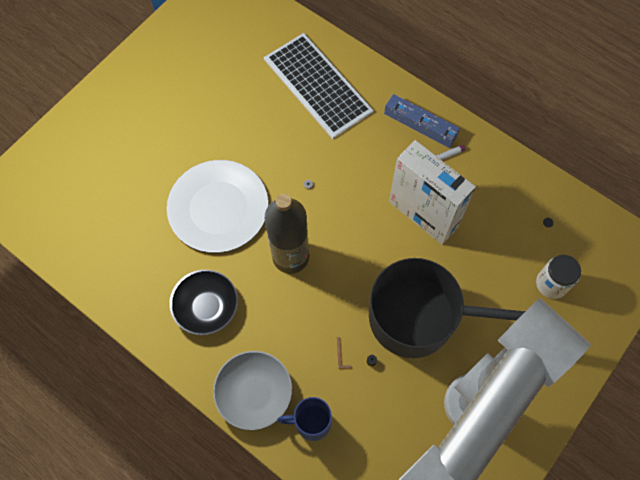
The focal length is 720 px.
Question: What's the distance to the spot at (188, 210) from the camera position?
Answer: 174 cm.

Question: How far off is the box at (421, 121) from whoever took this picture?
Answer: 179 cm.

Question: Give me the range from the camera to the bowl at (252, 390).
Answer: 158 cm.

